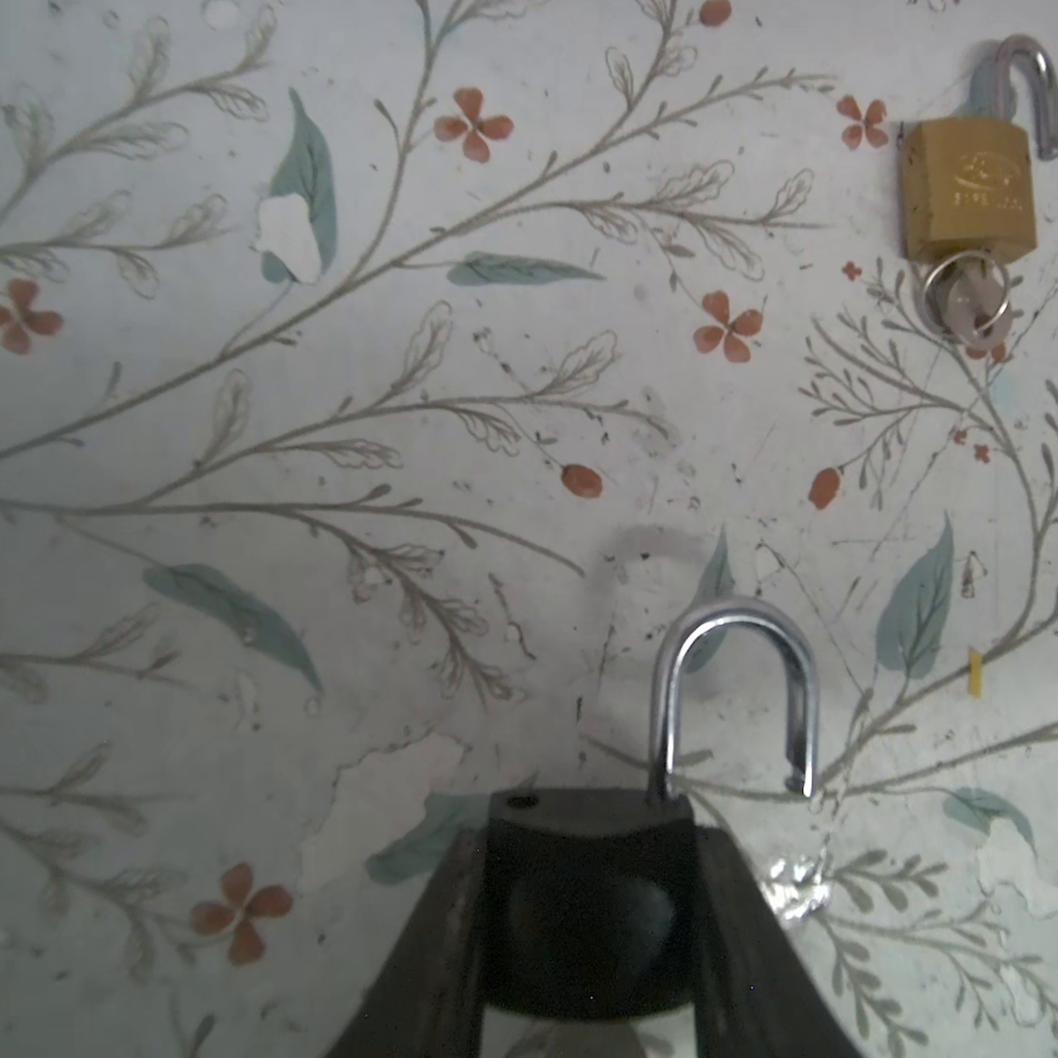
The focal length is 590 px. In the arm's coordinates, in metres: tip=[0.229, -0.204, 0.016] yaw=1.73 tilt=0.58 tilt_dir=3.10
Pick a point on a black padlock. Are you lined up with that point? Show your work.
Black padlock: at (585, 915)
Spot straight below the gripper: (585, 865)
Error right in the picture: about -0.001 m
Error up in the picture: about -0.002 m
Picture right, in the arm's axes = (cos(yaw), sin(yaw)) = (cos(1.73), sin(1.73)) = (-0.159, 0.987)
Picture up, in the arm's axes = (-sin(yaw), cos(yaw)) = (-0.987, -0.159)
Move = error right * picture right + error up * picture up = -0.001 * (-0.159, 0.987) + (-0.002) * (-0.987, -0.159) = (0.002, -0.001) m
New position = tip + move = (0.229, -0.204) + (0.002, -0.001) = (0.231, -0.205) m
Length of the move = sqrt(0.002^2 + (-0.001)^2) = 0.002 m
Lined up (within 0.02 m)? 0.002 < 0.02, so yes
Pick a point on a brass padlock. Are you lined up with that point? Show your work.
Brass padlock: at (969, 187)
Spot straight below the gripper: (585, 865)
Error right in the picture: about 0.079 m
Error up in the picture: about 0.116 m
Picture right, in the arm's axes = (cos(yaw), sin(yaw)) = (cos(1.73), sin(1.73)) = (-0.159, 0.987)
Picture up, in the arm's axes = (-sin(yaw), cos(yaw)) = (-0.987, -0.159)
Move = error right * picture right + error up * picture up = 0.079 * (-0.159, 0.987) + 0.116 * (-0.987, -0.159) = (-0.127, 0.060) m
New position = tip + move = (0.229, -0.204) + (-0.127, 0.060) = (0.102, -0.144) m
Length of the move = sqrt((-0.127)^2 + 0.060^2) = 0.140 m
Lined up (within 0.02 m)? 0.140 >= 0.02, so no
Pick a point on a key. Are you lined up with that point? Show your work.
Key: at (969, 297)
Spot straight below the gripper: (585, 865)
Error right in the picture: about 0.086 m
Error up in the picture: about 0.099 m
Picture right, in the arm's axes = (cos(yaw), sin(yaw)) = (cos(1.73), sin(1.73)) = (-0.159, 0.987)
Picture up, in the arm's axes = (-sin(yaw), cos(yaw)) = (-0.987, -0.159)
Move = error right * picture right + error up * picture up = 0.086 * (-0.159, 0.987) + 0.099 * (-0.987, -0.159) = (-0.111, 0.069) m
New position = tip + move = (0.229, -0.204) + (-0.111, 0.069) = (0.118, -0.135) m
Length of the move = sqrt((-0.111)^2 + 0.069^2) = 0.131 m
Lined up (within 0.02 m)? 0.131 >= 0.02, so no
